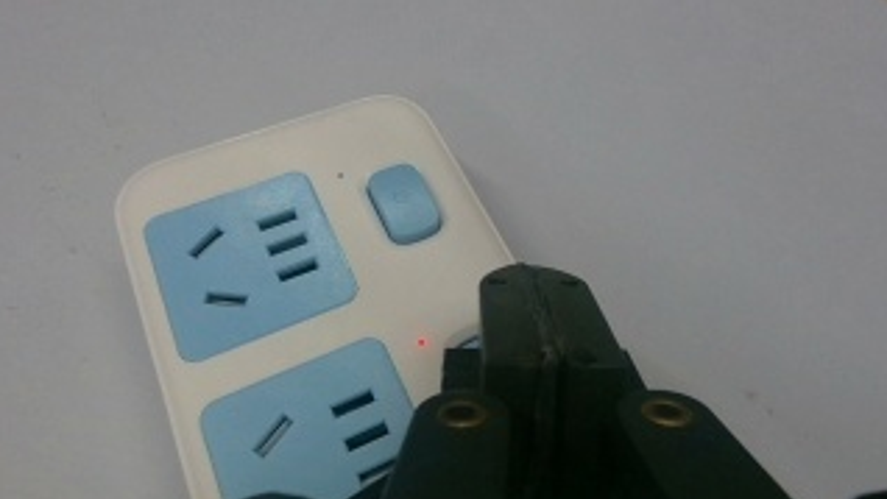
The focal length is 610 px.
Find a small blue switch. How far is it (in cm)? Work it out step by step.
Pixel: (397, 190)
Edges: (379, 216), (429, 191)
Apparent size = √((429 - 379)² + (216 - 191)²) = 56 px
Physical size ≈ 1.2 cm
Depth = focal length × physical size / apparent size = 610 × 1.2 / 56 = 13.1 cm
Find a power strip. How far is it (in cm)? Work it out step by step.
Pixel: (311, 241)
Edges: (155, 355), (510, 258)
Apparent size = √((510 - 155)² + (355 - 258)²) = 368 px
Physical size ≈ 6.9 cm
Depth = focal length × physical size / apparent size = 610 × 6.9 / 368 = 11.4 cm
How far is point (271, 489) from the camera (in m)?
0.10
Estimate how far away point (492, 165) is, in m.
0.17
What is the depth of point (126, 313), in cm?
14.2
